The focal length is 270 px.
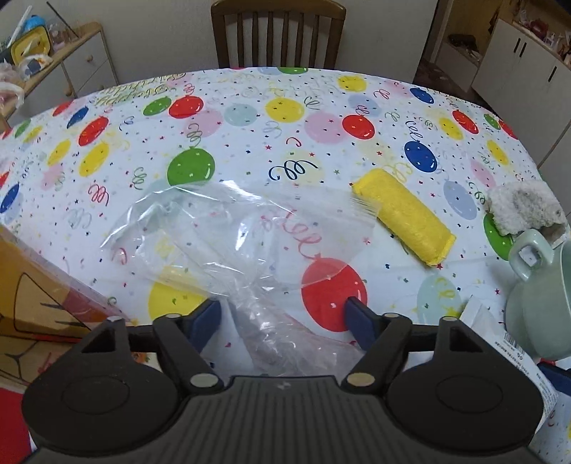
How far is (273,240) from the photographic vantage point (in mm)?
188

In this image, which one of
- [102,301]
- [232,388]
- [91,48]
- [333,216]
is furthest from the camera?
[91,48]

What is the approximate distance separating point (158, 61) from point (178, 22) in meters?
0.18

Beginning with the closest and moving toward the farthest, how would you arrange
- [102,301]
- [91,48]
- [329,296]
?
[102,301]
[329,296]
[91,48]

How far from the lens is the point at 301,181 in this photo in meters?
0.22

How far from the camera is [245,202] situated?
203mm

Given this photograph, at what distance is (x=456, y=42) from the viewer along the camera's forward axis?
164.5 cm

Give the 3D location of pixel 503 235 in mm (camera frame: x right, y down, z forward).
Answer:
(220, -3, 200)

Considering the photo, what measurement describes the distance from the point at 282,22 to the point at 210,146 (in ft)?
2.77

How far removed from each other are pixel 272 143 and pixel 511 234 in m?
0.26

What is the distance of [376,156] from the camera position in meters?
0.24

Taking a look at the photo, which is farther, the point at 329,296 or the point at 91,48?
the point at 91,48

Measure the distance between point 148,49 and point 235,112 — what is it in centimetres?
87.7

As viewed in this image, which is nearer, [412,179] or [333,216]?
[333,216]

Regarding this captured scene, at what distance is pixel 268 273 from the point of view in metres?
0.18

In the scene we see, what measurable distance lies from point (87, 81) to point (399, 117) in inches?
36.63

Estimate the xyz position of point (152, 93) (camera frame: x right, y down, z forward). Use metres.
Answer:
(-0.174, -0.193, 0.288)

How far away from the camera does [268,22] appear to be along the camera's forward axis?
72.3cm

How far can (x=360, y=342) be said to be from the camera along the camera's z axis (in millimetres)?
125

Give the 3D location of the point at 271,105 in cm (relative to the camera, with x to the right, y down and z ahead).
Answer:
(-1.4, -14.6, 26.9)

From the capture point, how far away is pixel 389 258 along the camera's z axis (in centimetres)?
18.4

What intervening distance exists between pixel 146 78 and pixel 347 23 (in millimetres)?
815

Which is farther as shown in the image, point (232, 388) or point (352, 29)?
point (352, 29)
